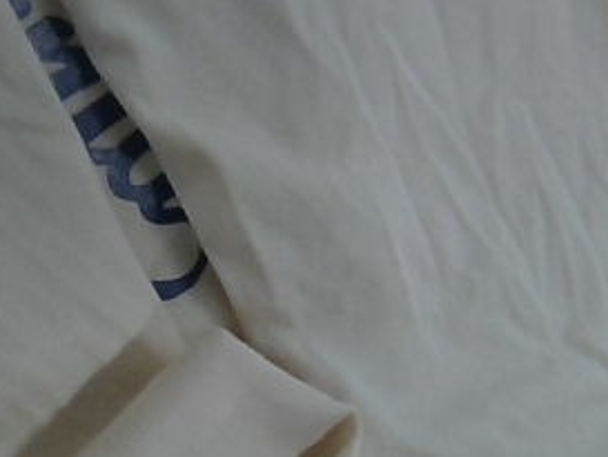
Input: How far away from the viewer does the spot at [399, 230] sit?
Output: approximately 9.3 inches
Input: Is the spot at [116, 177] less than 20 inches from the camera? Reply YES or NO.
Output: YES
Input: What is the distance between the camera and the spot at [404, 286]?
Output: approximately 9.2 inches
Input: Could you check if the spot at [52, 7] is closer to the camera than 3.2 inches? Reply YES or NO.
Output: NO
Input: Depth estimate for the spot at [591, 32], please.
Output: approximately 10.6 inches
